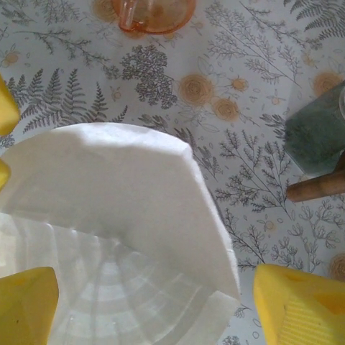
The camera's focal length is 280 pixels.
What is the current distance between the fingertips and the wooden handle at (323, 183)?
21.9 cm

